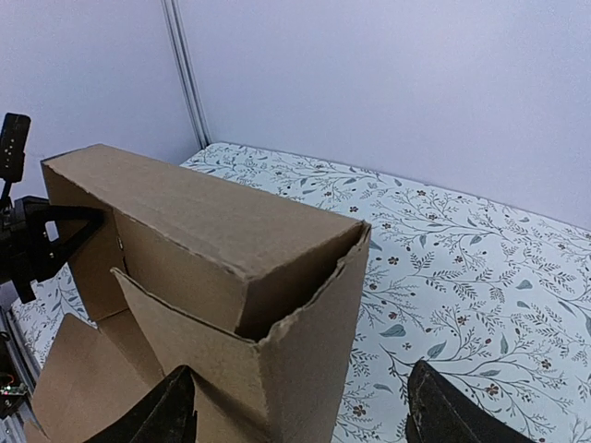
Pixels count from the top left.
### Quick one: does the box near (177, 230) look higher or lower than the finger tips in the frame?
Higher.

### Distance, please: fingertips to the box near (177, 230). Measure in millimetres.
About 63 millimetres.

